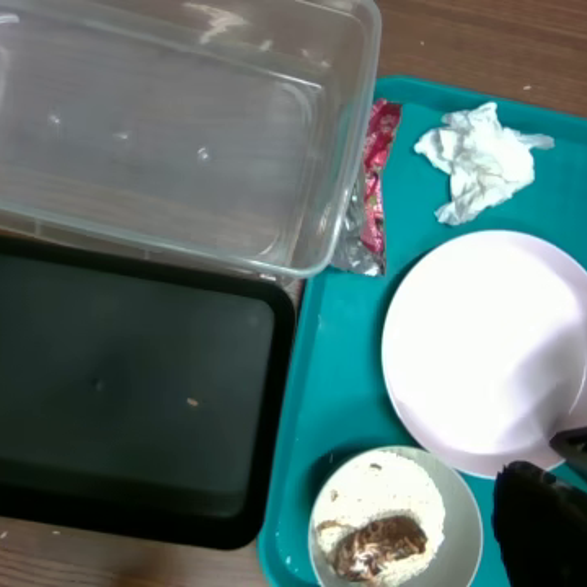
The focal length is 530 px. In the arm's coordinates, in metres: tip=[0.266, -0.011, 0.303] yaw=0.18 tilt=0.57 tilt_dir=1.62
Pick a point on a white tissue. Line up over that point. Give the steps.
White tissue: pixel (473, 149)
Going straight down, the gripper lands at: (208, 382)
Error right in the picture: about 0.199 m
Error up in the picture: about 0.178 m
Picture right, in the arm's axes = (cos(yaw), sin(yaw)) = (cos(0.18), sin(0.18)) = (0.984, 0.179)
Picture up, in the arm's axes = (-sin(yaw), cos(yaw)) = (-0.179, 0.984)
Move = error right * picture right + error up * picture up = 0.199 * (0.984, 0.179) + 0.178 * (-0.179, 0.984) = (0.164, 0.211) m
Target = tip + move = (0.266, -0.011) + (0.164, 0.211) = (0.430, 0.200) m
Length of the move = sqrt(0.164^2 + 0.211^2) = 0.267 m
Lined up before the move (within 0.02 m)? 0.267 >= 0.02, so no
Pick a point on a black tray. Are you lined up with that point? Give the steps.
Black tray: pixel (85, 367)
Going straight down, the gripper lands at: (208, 382)
Error right in the picture: about -0.092 m
Error up in the picture: about 0.011 m
Picture right, in the arm's axes = (cos(yaw), sin(yaw)) = (cos(0.18), sin(0.18)) = (0.984, 0.179)
Picture up, in the arm's axes = (-sin(yaw), cos(yaw)) = (-0.179, 0.984)
Move = error right * picture right + error up * picture up = -0.092 * (0.984, 0.179) + 0.011 * (-0.179, 0.984) = (-0.092, -0.006) m
Target = tip + move = (0.266, -0.011) + (-0.092, -0.006) = (0.174, -0.017) m
Length of the move = sqrt((-0.092)^2 + (-0.006)^2) = 0.092 m
Lined up (within 0.02 m)? 0.092 >= 0.02, so no
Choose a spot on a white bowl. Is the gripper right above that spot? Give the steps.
White bowl: pixel (465, 543)
Going straight down, the gripper lands at: (208, 382)
Error right in the picture: about 0.184 m
Error up in the picture: about -0.112 m
Picture right, in the arm's axes = (cos(yaw), sin(yaw)) = (cos(0.18), sin(0.18)) = (0.984, 0.179)
Picture up, in the arm's axes = (-sin(yaw), cos(yaw)) = (-0.179, 0.984)
Move = error right * picture right + error up * picture up = 0.184 * (0.984, 0.179) + (-0.112) * (-0.179, 0.984) = (0.201, -0.077) m
Target = tip + move = (0.266, -0.011) + (0.201, -0.077) = (0.467, -0.088) m
Length of the move = sqrt(0.201^2 + (-0.077)^2) = 0.215 m
Lined up (within 0.02 m)? 0.215 >= 0.02, so no
